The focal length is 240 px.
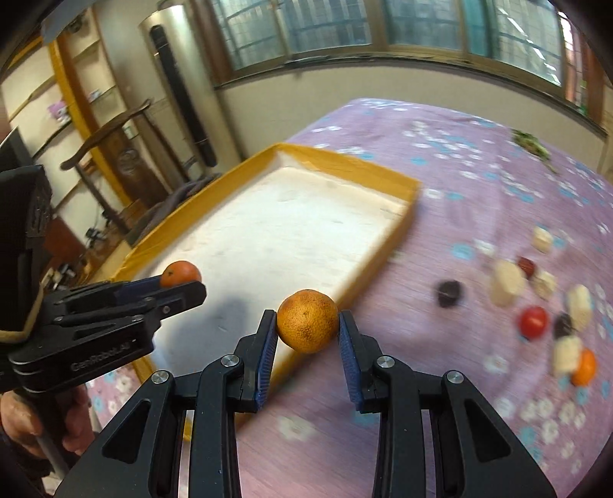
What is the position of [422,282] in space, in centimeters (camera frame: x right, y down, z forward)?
(10.5, 2.4, 19.1)

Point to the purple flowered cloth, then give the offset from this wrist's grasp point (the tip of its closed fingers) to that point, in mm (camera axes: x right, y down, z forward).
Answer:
(479, 184), offset (246, -137, 126)

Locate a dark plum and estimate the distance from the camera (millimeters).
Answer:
[449,293], 159 millimeters

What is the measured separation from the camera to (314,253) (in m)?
0.235

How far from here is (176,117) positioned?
4.645 ft

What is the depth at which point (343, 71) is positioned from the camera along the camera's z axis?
3.317ft

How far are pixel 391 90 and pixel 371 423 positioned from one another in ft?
4.455

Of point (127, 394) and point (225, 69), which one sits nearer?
point (127, 394)

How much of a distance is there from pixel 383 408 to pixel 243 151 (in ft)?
7.371

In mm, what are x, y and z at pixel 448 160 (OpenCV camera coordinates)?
(231, -152, 304)

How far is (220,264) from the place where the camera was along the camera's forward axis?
250mm

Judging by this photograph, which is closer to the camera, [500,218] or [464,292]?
[464,292]

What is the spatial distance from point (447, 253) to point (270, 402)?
0.207 metres

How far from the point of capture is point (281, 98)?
1356 millimetres

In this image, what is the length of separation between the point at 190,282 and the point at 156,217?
0.726 m

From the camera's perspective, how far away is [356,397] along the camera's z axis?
66mm

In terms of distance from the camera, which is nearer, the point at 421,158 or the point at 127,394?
the point at 127,394

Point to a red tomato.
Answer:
(533, 322)

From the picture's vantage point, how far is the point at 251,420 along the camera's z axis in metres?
0.143

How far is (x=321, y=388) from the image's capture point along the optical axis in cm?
15.3
